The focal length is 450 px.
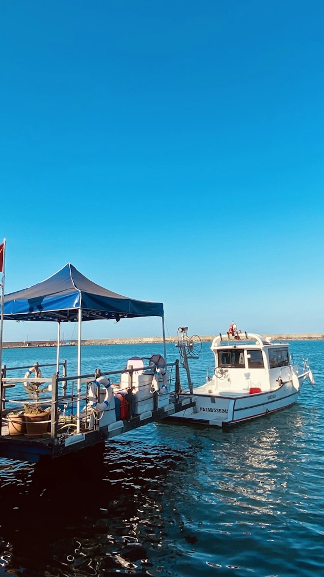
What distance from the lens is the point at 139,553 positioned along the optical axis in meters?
7.94

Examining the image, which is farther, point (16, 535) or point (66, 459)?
point (66, 459)

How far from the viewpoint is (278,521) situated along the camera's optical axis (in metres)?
9.29

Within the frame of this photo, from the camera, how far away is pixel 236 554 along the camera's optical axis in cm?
792

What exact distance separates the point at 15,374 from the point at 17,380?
2295 inches

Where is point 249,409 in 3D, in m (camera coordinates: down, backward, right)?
(5.41, -19.99, 3.83)

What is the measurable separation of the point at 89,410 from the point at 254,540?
180 inches

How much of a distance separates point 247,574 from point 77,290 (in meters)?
6.71

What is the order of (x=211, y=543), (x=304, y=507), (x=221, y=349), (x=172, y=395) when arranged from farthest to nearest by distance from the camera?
(x=221, y=349)
(x=172, y=395)
(x=304, y=507)
(x=211, y=543)

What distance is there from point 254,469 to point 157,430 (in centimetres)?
725

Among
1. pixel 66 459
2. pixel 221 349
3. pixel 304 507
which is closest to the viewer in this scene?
pixel 304 507

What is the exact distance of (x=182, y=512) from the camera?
995 cm

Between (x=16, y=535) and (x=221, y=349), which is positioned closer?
(x=16, y=535)

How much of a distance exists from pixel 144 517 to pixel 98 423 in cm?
239

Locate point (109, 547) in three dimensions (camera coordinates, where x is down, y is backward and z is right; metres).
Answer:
(4.62, -8.14, -0.93)

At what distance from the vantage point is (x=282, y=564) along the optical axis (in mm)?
7552

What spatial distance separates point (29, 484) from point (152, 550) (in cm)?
502

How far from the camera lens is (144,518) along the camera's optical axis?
955cm

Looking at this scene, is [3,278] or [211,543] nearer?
[211,543]

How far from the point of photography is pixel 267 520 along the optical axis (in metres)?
9.39

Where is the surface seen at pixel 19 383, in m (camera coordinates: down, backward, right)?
(2.21, -10.27, -3.21)

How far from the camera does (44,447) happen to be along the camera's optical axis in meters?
9.45

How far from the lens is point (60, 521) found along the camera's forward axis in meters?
9.30
